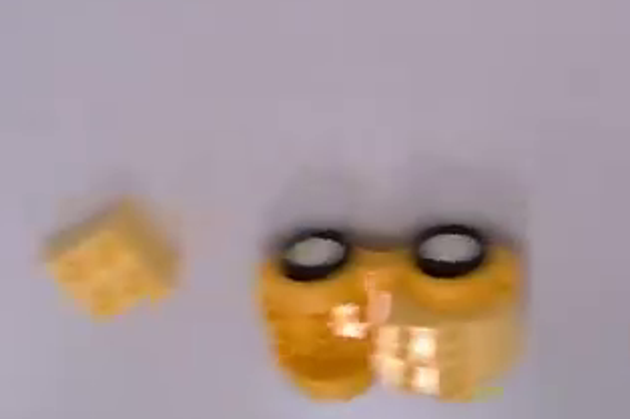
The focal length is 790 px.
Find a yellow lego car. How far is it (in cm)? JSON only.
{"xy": [416, 315], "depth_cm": 26.3}
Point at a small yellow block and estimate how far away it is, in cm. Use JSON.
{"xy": [113, 259], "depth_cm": 28.6}
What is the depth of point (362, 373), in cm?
28.8
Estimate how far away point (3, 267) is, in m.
0.322
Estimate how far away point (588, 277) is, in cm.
28.7
